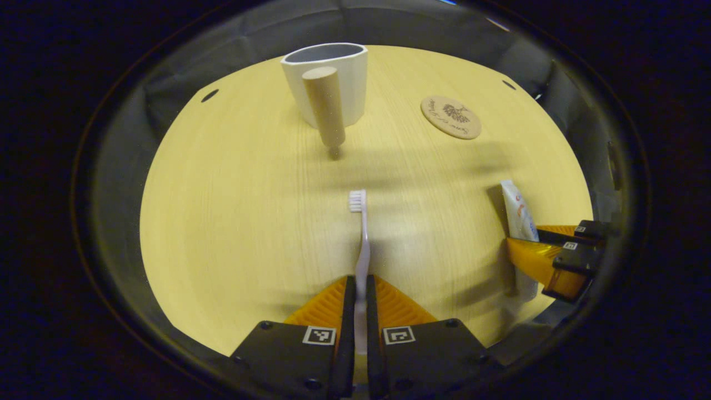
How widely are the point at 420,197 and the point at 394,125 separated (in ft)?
0.346

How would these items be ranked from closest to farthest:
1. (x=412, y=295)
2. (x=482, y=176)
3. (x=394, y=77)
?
(x=412, y=295)
(x=482, y=176)
(x=394, y=77)

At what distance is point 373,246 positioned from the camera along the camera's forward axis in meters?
0.157

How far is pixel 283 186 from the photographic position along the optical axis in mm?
175

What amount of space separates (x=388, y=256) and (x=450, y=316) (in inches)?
4.43

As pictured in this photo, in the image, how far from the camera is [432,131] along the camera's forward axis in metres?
0.192

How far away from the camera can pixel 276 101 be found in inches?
8.21

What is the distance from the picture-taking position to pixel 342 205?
169 millimetres

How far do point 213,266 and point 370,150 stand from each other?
0.814 ft

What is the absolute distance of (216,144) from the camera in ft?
0.632

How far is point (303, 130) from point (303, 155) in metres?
0.041

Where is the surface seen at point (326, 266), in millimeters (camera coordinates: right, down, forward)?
(-28, 63, 154)

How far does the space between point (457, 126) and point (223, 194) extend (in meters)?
0.323

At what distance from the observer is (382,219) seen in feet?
0.546

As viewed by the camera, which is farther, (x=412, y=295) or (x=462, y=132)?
(x=462, y=132)

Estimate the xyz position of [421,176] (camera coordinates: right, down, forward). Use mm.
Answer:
(68, -36, 178)

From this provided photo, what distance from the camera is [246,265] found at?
0.156 m

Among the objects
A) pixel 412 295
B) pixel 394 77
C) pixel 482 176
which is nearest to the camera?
pixel 412 295

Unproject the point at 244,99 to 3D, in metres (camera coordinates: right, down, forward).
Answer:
(-0.202, -0.218, 0.215)

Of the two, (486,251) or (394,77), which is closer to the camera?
(486,251)

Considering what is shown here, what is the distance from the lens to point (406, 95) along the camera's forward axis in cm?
20.8

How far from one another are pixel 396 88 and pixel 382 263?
27.4cm

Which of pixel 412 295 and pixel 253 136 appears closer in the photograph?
pixel 412 295
